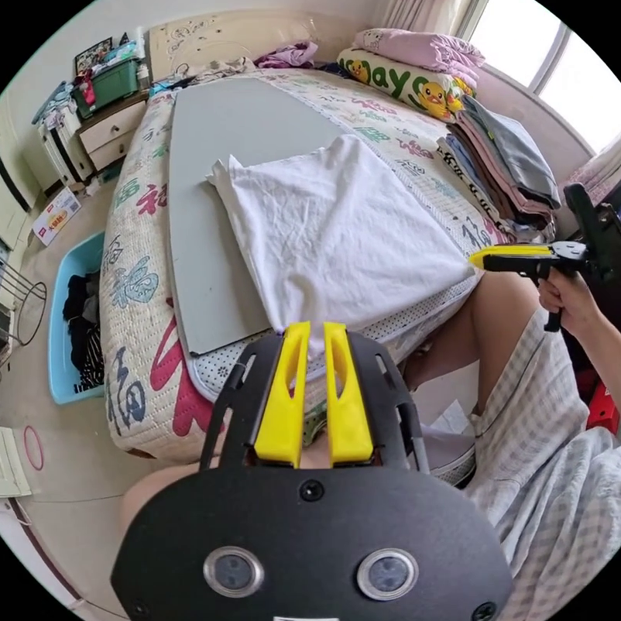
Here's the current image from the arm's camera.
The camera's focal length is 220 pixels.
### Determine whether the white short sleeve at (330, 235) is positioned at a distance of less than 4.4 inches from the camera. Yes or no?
No.

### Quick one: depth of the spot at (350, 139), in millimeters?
340

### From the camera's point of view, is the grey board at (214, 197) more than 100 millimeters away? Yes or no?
Yes.

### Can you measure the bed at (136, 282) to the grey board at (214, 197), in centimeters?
17.4

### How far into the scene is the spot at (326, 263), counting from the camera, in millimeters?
245

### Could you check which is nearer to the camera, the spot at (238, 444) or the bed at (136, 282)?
spot at (238, 444)

